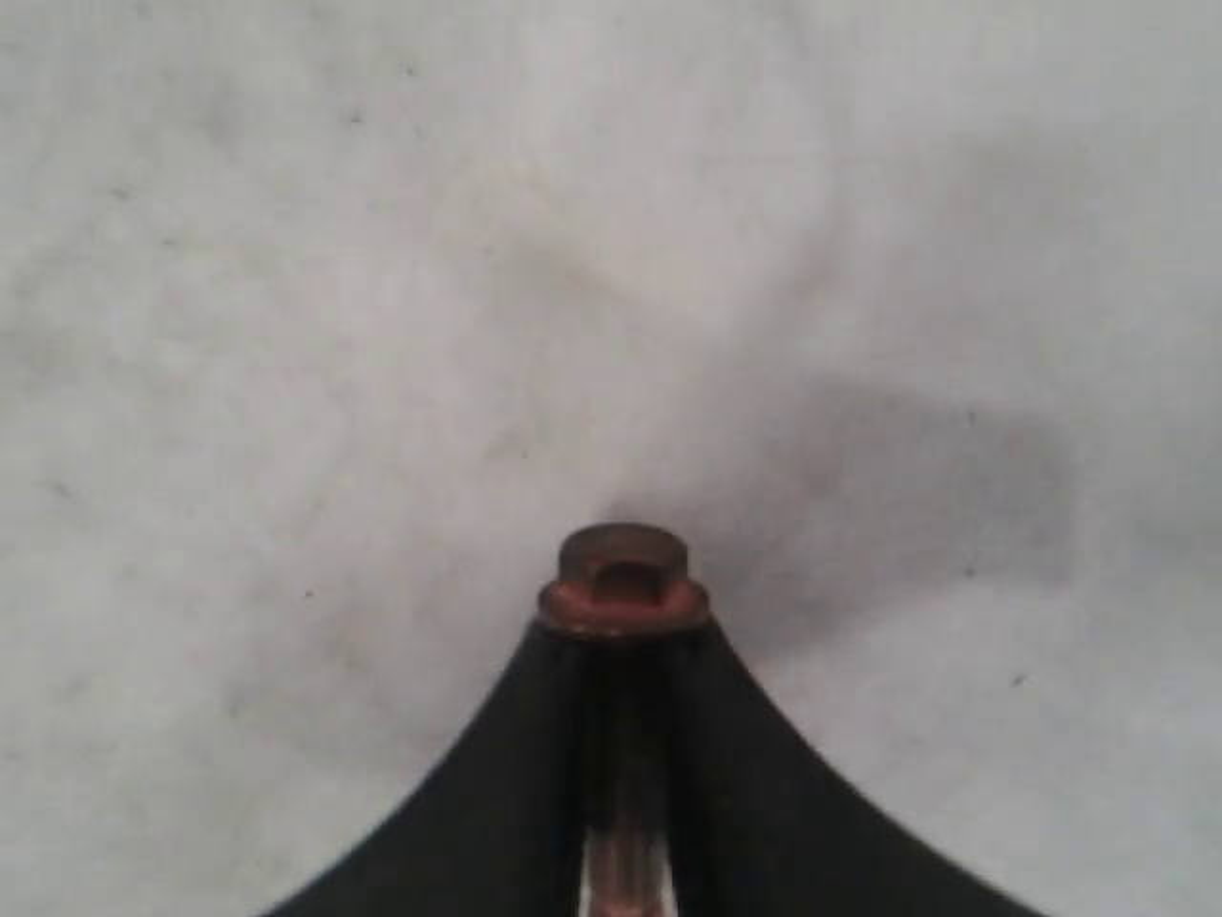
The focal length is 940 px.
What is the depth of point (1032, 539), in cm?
12.6
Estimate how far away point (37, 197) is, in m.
0.109
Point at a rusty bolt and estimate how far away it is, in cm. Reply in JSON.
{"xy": [621, 583], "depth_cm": 10.8}
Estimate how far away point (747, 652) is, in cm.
12.4
